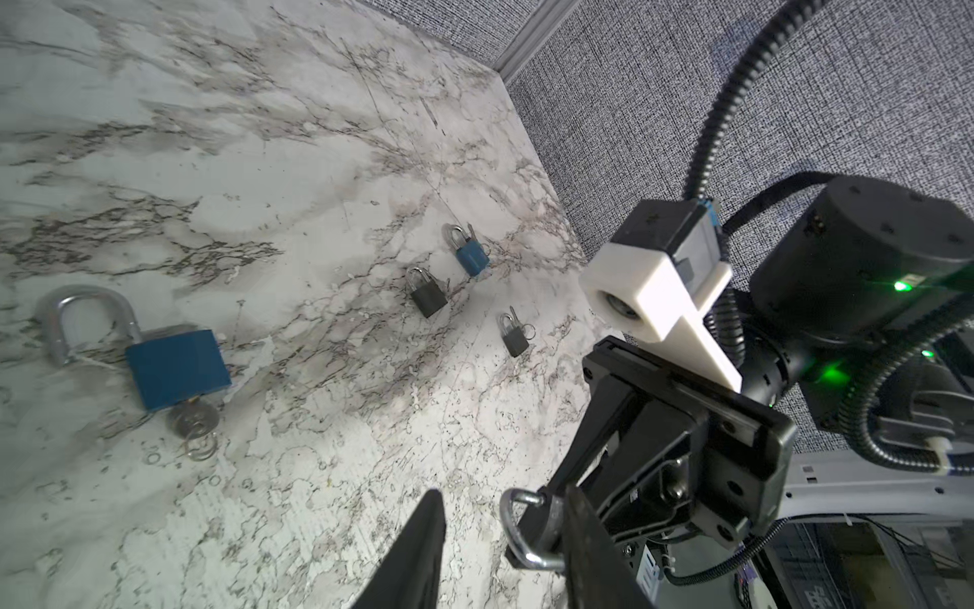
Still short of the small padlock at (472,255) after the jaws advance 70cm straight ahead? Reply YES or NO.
NO
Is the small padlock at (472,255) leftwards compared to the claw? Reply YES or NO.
YES
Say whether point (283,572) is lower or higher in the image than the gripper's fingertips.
lower
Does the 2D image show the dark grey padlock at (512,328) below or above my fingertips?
above
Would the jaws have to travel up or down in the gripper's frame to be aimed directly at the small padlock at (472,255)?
down
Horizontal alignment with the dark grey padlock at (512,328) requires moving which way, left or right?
right
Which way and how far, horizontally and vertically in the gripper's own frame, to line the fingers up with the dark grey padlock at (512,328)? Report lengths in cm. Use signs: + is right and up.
[1.9, -12.6]
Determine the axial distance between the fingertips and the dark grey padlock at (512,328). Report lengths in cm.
32.2
